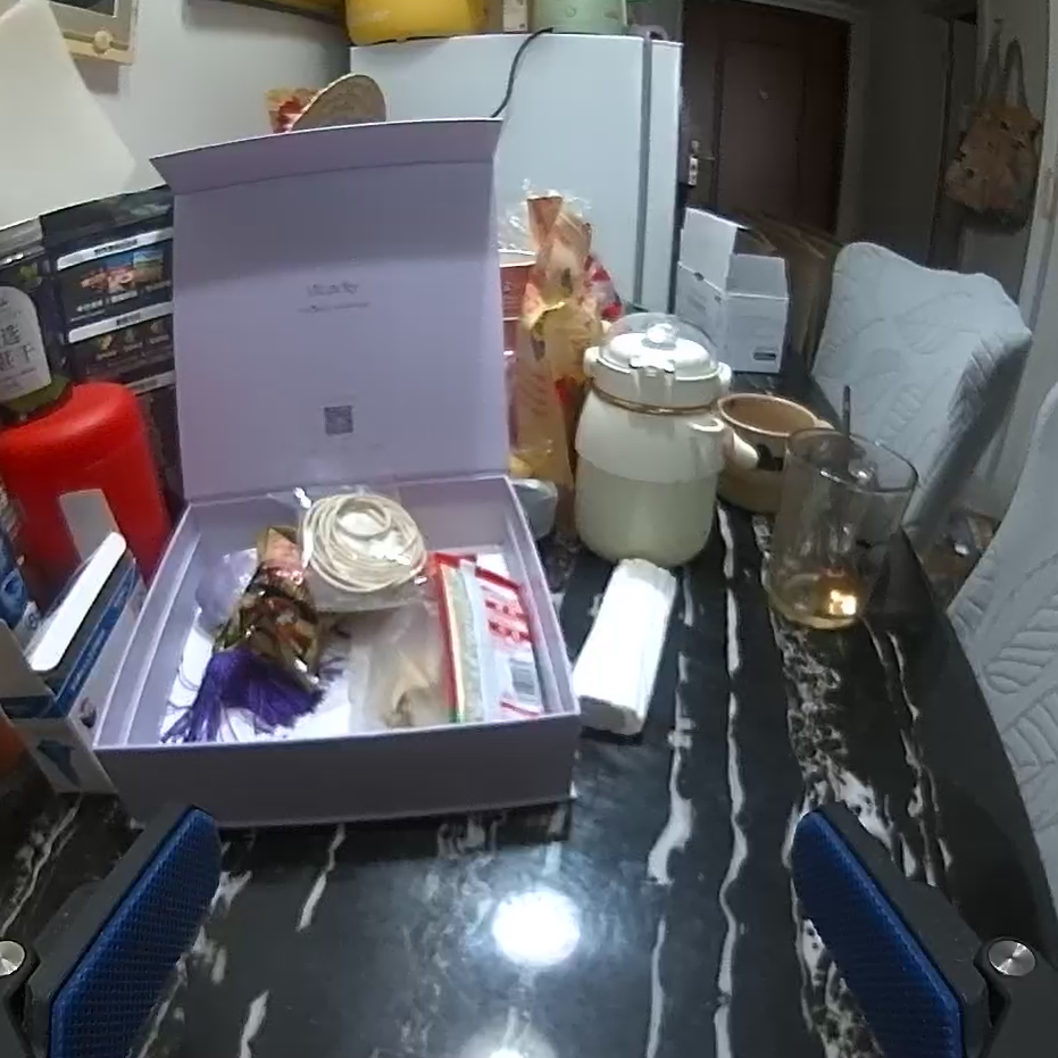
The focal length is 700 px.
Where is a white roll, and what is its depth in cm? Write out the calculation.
Position in the image: (625, 650)
Edge pixels: (586, 638), (663, 657)
Apparent size = sqrt((663 - 586)^2 + (657 - 638)^2) = 79 px
Real size: about 4.5 cm
Distance from the camera = focal length * real size / apparent size = 700 * 4.5 / 79 = 39.9 cm
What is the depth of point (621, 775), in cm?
33.6
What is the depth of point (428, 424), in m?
0.447
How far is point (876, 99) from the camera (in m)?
2.441
